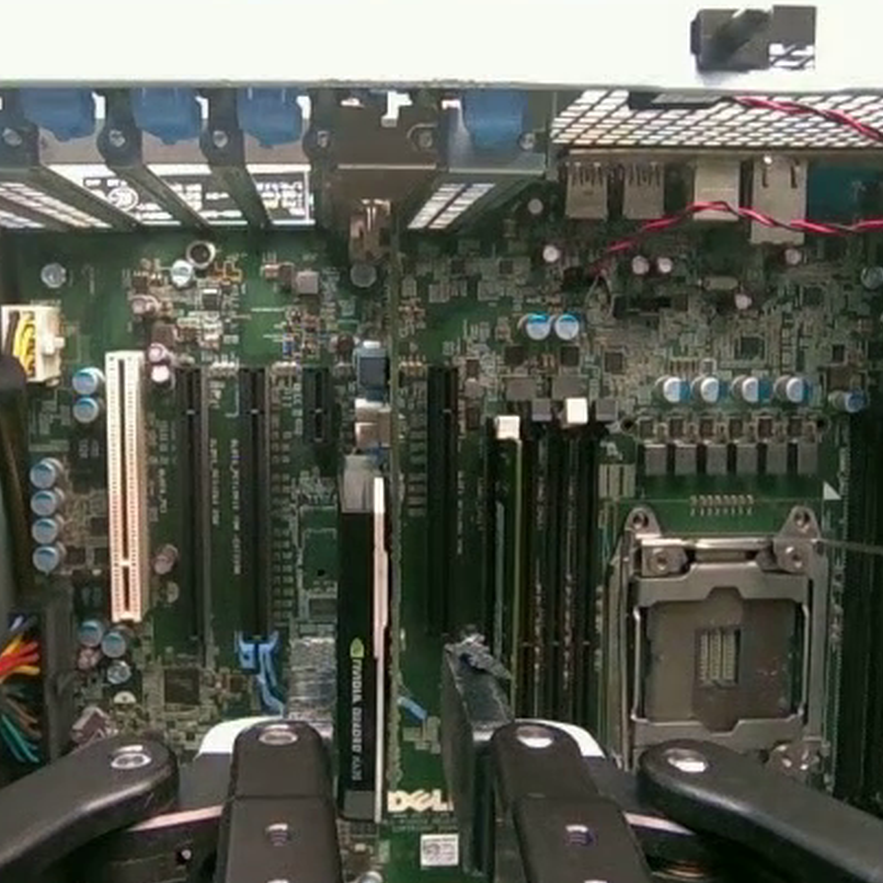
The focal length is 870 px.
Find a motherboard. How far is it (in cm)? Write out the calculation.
Location: (325, 465)
Opposite edges: (72, 590), (872, 493)
Apparent size = √((872 - 72)² + (590 - 493)²) = 806 px
Actual size ≈ 27.1 cm
Depth = focal length · actual size / apparent size = 870 · 27.1 / 806 = 29.3 cm
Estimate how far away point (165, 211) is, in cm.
23.9
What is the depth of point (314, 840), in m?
0.083
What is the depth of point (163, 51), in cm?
12.9
